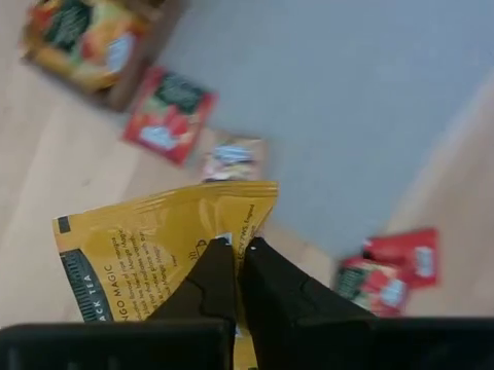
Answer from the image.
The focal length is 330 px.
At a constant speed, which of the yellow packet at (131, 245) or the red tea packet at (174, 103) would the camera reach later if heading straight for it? the red tea packet
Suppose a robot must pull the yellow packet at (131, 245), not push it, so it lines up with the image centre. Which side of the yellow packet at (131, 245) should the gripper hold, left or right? right
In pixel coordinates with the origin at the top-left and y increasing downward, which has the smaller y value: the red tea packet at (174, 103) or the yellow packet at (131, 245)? the red tea packet
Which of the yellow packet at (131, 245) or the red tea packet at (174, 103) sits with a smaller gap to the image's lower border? the yellow packet
